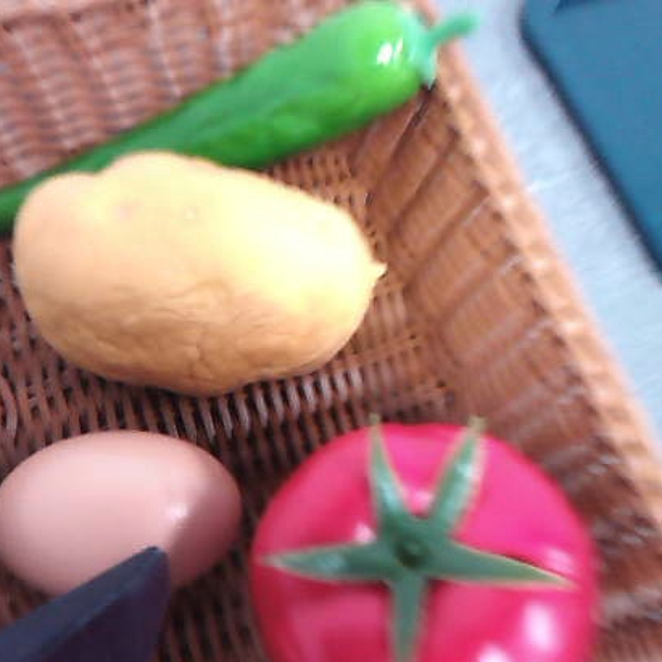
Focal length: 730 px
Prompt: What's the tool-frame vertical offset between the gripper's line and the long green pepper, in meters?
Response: up 0.070 m

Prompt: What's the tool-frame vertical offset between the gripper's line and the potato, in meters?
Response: up 0.034 m

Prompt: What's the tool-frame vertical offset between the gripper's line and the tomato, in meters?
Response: down 0.023 m

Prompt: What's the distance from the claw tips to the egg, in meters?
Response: about 0.100 m

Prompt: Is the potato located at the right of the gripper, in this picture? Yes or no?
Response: no

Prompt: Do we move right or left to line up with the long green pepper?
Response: left

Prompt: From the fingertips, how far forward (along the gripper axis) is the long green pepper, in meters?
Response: about 0.140 m

